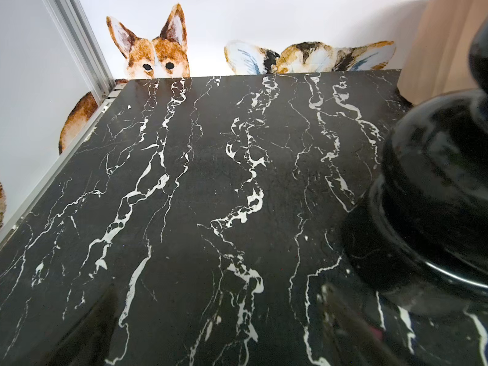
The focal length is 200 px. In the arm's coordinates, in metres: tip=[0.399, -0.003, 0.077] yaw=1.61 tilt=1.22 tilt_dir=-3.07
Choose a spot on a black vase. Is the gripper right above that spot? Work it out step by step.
Black vase: pixel (430, 229)
Where the gripper would land: (226, 323)
Offset right in the picture: about 0.104 m
Offset up in the picture: about 0.023 m
Picture right, in the arm's axes = (cos(yaw), sin(yaw)) = (cos(1.61), sin(1.61)) = (-0.039, 0.999)
Picture up, in the arm's axes = (-sin(yaw), cos(yaw)) = (-0.999, -0.039)
Move = offset right * picture right + offset up * picture up = 0.104 * (-0.039, 0.999) + 0.023 * (-0.999, -0.039) = (-0.027, 0.103) m
New position = tip + move = (0.399, -0.003) + (-0.027, 0.103) = (0.372, 0.100) m
Distance to move = sqrt((-0.027)^2 + 0.103^2) = 0.106 m
Lined up (within 0.02 m)? 0.106 >= 0.02, so no
